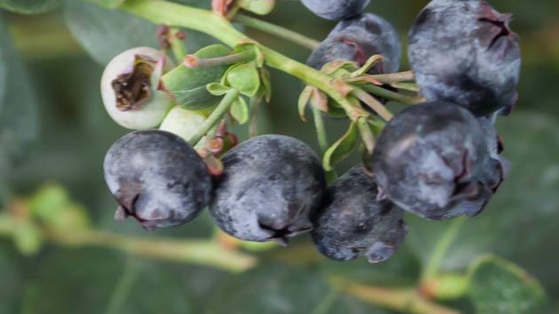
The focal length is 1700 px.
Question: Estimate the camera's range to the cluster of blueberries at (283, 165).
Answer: 18.8 cm

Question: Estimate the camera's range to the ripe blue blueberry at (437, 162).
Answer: 17.6 cm

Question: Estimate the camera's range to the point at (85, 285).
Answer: 25.4 cm

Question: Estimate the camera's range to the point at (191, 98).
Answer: 19.7 cm

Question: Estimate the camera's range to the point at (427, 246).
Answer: 25.3 cm

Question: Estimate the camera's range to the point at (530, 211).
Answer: 25.3 cm

